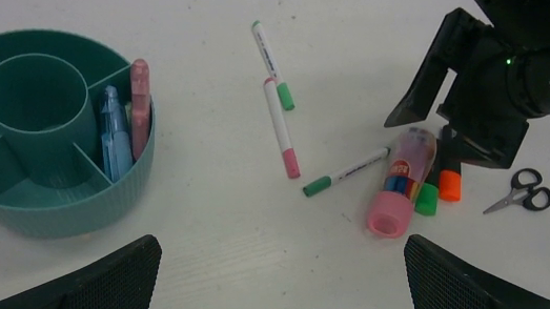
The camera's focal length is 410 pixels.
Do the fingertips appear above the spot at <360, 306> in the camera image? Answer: Yes.
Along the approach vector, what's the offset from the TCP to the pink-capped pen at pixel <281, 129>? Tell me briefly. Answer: The pink-capped pen at pixel <281, 129> is 270 millimetres ahead.
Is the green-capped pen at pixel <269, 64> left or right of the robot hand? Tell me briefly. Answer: My answer: left.
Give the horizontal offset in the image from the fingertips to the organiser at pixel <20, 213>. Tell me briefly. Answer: From here, 175 millimetres to the left.
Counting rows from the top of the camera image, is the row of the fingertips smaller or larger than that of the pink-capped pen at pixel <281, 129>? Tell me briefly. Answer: The row number is larger for the fingertips.
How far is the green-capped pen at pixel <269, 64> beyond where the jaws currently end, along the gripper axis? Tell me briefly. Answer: The green-capped pen at pixel <269, 64> is 350 millimetres ahead.
